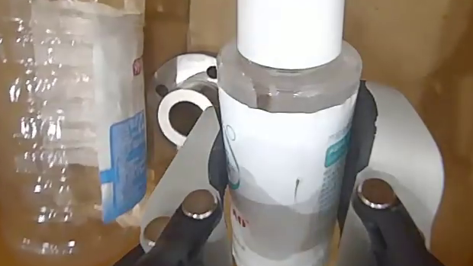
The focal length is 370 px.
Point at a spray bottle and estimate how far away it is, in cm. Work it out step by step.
Position in the image: (286, 75)
Edge pixels: (220, 52), (360, 73)
Size in the image = sqrt((360 - 220)^2 + (73 - 52)^2) = 142 px
Actual size: about 3.8 cm
Distance = focal length * actual size / size in the image = 370 * 3.8 / 142 = 9.9 cm
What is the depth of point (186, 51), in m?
0.179
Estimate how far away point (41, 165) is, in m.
0.151
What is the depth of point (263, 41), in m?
0.088
